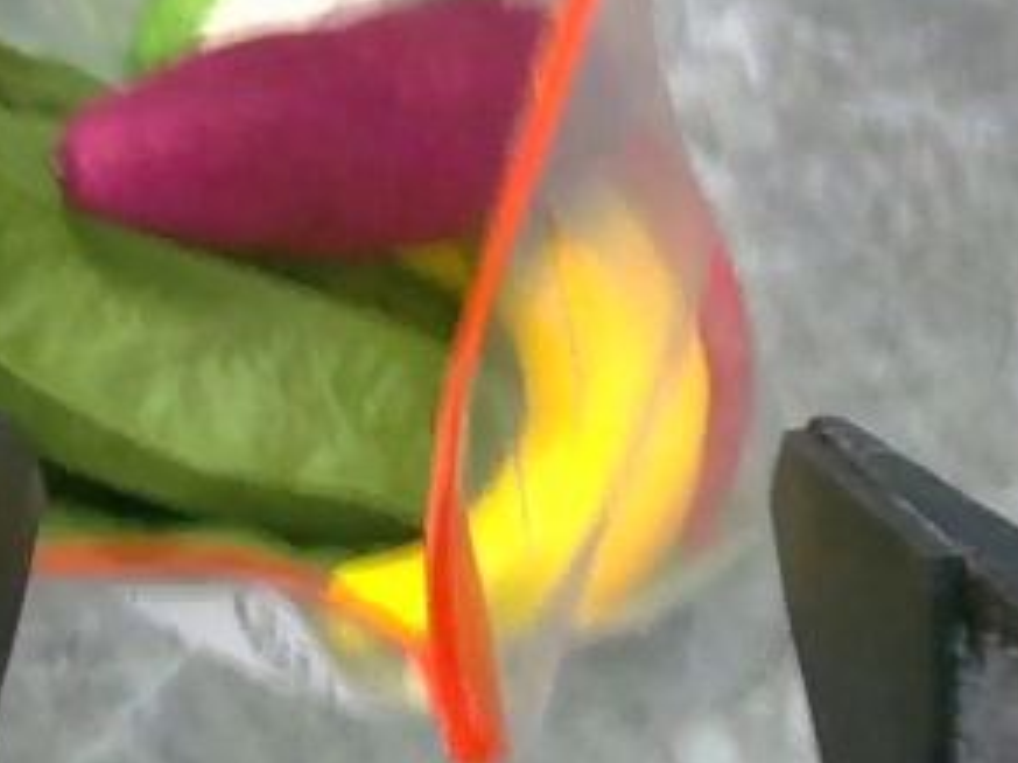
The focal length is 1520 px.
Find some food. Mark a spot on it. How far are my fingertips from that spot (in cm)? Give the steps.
Where the fingertips would meet: at (399, 450), depth ≈ 14.9 cm
Food: at (313, 141), depth ≈ 25.8 cm
Forward = object depth − fingertip depth = 25.8 − 14.9 = 10.9 cm
Right of the fingertips ≈ -1.9 cm
Down from the fingertips ≈ -3.9 cm
Distance = √(forward² + right² + down²) = √(10.9² + (-1.9)² + (-3.9)²) = 11.7 cm
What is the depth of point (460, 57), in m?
0.271
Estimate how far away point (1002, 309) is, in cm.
40.4
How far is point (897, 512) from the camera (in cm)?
11.1
